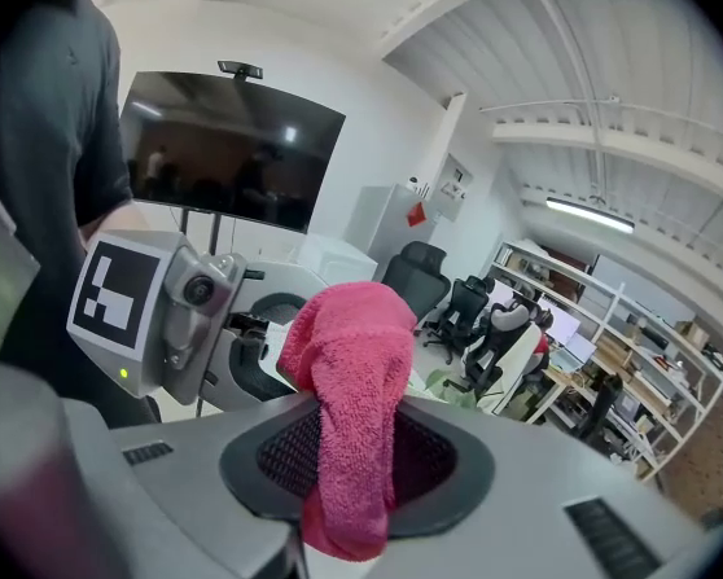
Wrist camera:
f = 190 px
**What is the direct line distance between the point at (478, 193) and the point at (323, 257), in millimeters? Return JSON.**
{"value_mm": 2230}

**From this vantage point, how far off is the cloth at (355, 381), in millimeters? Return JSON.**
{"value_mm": 79}

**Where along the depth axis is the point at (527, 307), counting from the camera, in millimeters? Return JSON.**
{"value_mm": 1155}

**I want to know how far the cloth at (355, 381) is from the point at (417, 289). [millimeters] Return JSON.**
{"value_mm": 1274}

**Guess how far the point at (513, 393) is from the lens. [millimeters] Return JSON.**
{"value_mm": 1197}

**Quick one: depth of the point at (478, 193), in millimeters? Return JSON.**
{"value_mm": 2044}

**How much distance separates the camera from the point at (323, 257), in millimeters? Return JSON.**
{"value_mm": 861}

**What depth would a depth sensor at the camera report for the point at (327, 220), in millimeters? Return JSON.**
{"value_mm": 1725}

